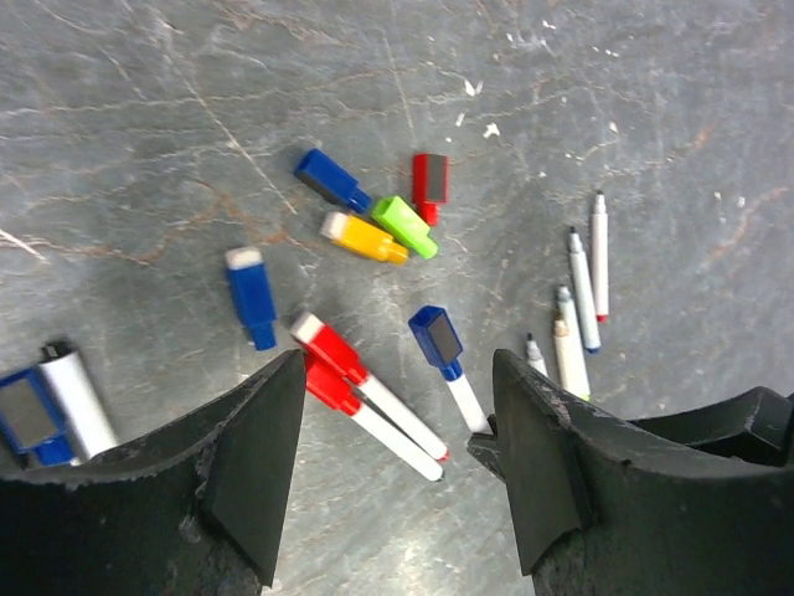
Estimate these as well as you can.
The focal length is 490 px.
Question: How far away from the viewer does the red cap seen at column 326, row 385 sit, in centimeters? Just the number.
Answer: 20.7

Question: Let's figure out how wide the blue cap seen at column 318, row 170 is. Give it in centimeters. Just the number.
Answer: 1.3

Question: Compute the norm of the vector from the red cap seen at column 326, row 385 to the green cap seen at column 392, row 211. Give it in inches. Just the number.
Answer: 3.2

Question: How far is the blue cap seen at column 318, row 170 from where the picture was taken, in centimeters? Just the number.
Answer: 19.4

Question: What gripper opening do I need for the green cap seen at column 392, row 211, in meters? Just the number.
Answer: 0.014

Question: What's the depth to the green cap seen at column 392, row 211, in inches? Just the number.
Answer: 8.5

